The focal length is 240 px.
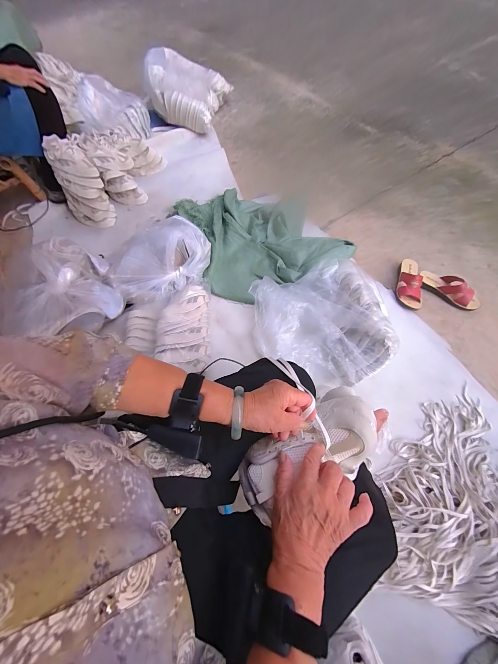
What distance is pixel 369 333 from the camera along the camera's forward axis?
2.440 ft

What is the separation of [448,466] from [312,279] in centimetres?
68.1

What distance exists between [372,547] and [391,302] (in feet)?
2.727

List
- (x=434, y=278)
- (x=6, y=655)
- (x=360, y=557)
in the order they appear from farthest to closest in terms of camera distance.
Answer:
(x=434, y=278) > (x=360, y=557) > (x=6, y=655)

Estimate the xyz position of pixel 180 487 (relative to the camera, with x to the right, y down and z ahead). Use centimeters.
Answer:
(-8.2, 18.4, 29.0)

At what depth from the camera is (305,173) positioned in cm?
132.8

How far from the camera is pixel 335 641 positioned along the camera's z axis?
45.7cm

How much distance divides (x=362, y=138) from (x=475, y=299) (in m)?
1.206

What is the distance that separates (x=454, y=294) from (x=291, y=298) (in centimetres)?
69.5

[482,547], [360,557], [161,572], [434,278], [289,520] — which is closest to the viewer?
[161,572]

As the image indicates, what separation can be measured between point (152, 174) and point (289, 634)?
1.642m

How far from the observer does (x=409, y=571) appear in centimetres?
58.2

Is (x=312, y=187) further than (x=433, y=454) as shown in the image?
Yes

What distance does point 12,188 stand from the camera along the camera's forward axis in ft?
3.756

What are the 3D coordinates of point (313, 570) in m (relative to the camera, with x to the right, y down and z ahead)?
(0.066, 0.247, 0.253)

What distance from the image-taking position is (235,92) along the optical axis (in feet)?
5.409

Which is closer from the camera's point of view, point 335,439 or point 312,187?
point 335,439

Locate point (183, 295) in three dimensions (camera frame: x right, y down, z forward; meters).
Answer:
(-0.221, -0.122, 0.820)

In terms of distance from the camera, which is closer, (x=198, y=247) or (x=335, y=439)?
(x=335, y=439)

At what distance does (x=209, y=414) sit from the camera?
300 millimetres

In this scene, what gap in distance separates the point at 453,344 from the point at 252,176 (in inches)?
48.27

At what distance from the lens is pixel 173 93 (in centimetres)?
133.8

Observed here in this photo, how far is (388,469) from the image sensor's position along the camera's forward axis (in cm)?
71.0
